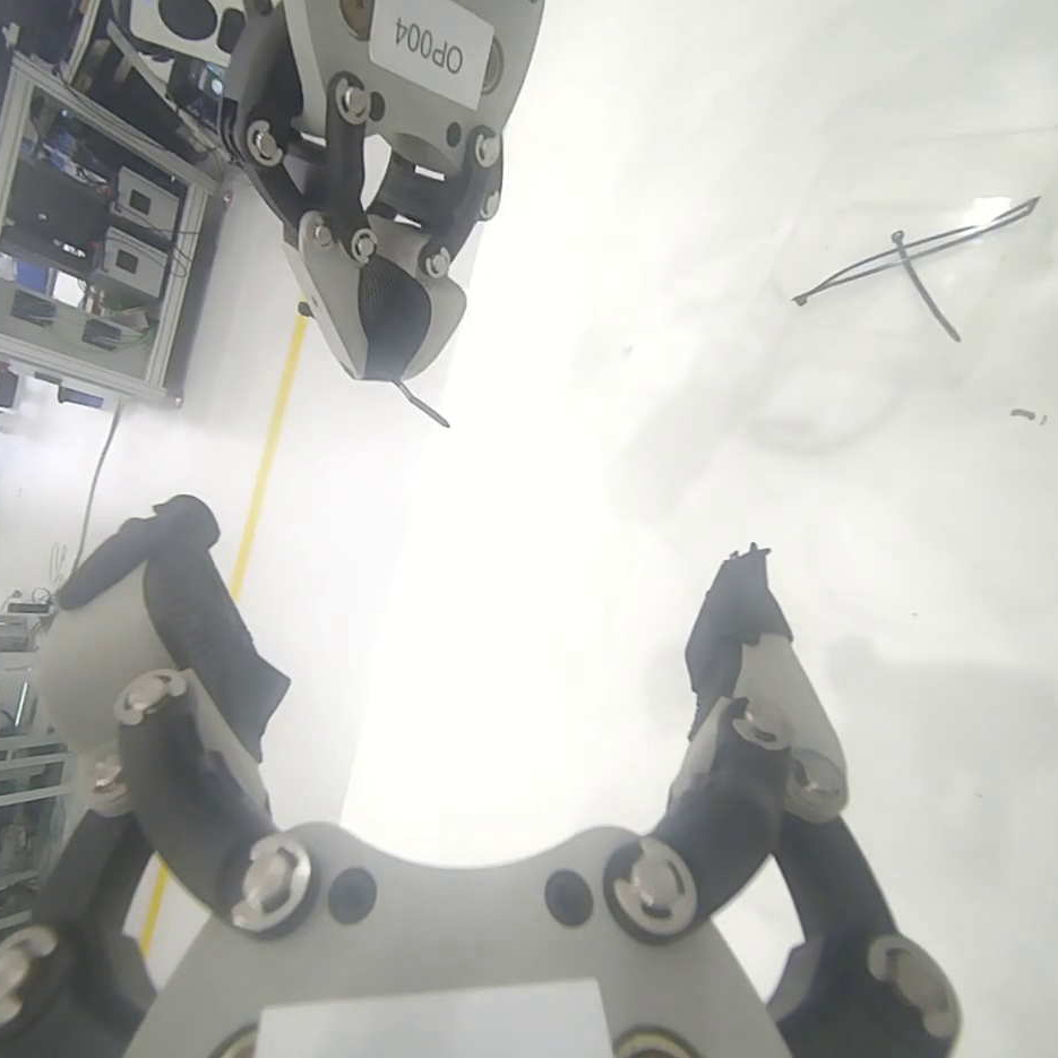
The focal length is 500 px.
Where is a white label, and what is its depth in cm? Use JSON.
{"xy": [430, 42], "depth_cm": 12.7}
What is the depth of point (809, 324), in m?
0.292
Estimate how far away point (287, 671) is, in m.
1.816
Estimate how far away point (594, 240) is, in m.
0.398
